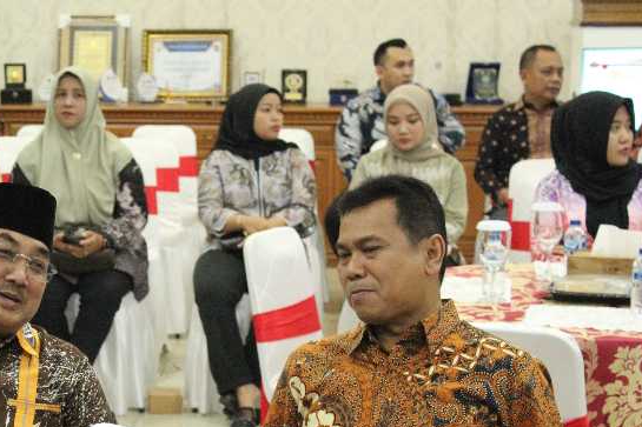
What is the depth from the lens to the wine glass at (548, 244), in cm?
420.5
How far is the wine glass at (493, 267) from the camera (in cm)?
385.4
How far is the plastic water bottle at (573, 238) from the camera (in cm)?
438.3
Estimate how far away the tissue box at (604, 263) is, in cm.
389.5
